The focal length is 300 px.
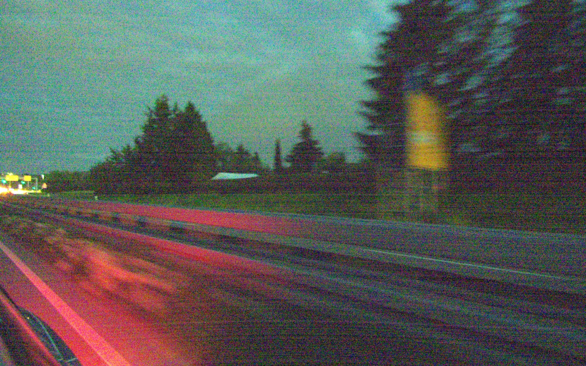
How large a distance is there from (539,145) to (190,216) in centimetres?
2198

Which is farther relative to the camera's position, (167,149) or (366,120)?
(167,149)

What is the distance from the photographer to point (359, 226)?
14.0 metres

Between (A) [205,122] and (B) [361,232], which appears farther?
(A) [205,122]

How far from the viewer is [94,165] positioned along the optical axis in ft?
200

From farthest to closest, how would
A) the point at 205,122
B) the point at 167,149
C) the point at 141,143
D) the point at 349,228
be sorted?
1. the point at 141,143
2. the point at 205,122
3. the point at 167,149
4. the point at 349,228

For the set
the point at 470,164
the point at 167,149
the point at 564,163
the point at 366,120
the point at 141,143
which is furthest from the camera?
the point at 141,143

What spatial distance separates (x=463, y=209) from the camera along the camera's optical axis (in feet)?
46.8

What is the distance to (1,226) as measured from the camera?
445 inches

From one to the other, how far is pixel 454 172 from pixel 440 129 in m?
5.89

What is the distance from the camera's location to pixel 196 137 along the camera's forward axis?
1535 inches

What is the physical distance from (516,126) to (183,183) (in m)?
35.2

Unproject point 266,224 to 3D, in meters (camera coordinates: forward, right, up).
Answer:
(14.97, -1.08, -2.03)

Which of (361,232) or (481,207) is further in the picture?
(481,207)

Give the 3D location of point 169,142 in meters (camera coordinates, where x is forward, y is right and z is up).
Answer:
(38.70, -15.15, 4.92)

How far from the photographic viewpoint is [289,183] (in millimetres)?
28718

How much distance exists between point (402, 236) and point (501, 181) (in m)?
11.5

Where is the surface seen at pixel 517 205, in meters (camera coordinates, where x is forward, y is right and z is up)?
(12.89, 9.70, -0.98)

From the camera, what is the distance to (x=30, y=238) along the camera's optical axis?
806cm

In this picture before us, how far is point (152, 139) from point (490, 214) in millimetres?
47462

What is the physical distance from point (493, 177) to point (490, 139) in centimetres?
229

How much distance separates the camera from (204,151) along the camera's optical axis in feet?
128

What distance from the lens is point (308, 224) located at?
15.6 meters
